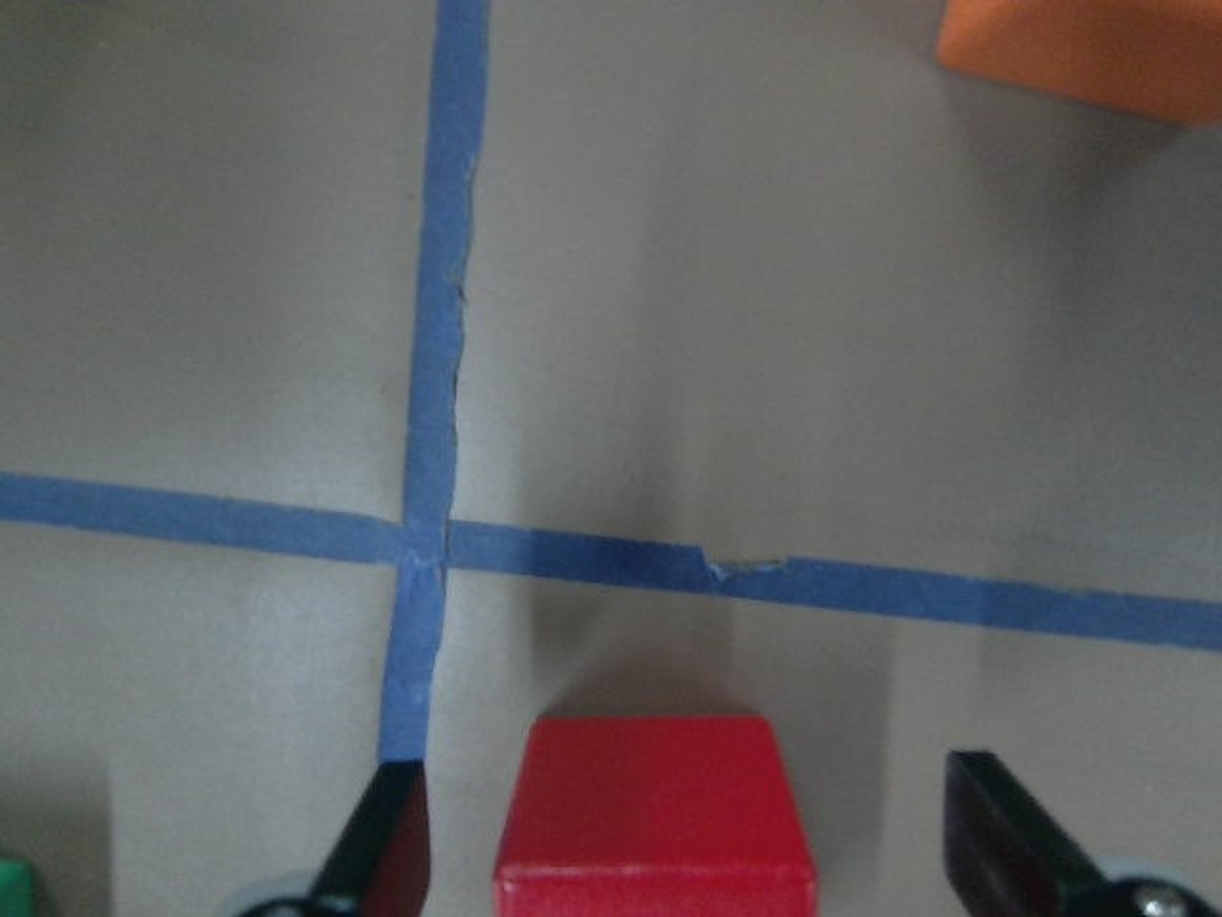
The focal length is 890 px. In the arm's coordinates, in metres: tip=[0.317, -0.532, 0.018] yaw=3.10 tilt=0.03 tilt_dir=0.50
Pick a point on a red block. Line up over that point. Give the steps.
Red block: at (655, 816)
Where the gripper would land: (680, 778)
Offset right in the picture ≈ -0.005 m
Offset up in the picture ≈ 0.000 m
Picture right, in the arm's axes = (cos(yaw), sin(yaw)) = (cos(3.10), sin(3.10)) = (-0.999, 0.042)
Picture up, in the arm's axes = (-sin(yaw), cos(yaw)) = (-0.042, -0.999)
Move = offset right × picture right + offset up × picture up = -0.005 × (-0.999, 0.042) + 0.000 × (-0.042, -0.999) = (0.005, 0.000) m
Target = tip + move = (0.317, -0.532) + (0.005, 0.000) = (0.322, -0.532) m
Length of the move = √(0.005² + 0.000²) = 0.005 m
Lined up already (within 0.02 m)? 0.005 < 0.02, so yes
